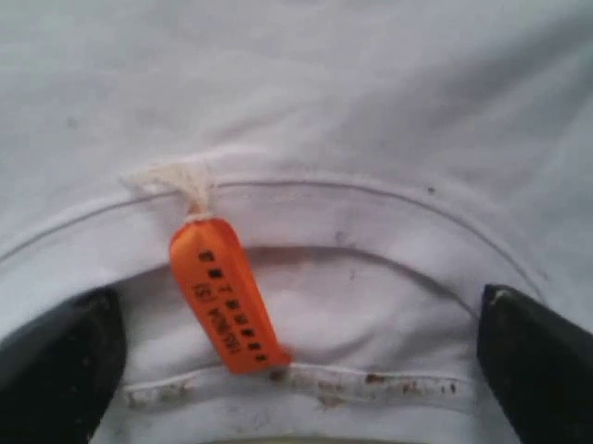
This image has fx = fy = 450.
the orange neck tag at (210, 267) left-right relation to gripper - Left
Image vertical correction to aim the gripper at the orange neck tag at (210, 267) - Up
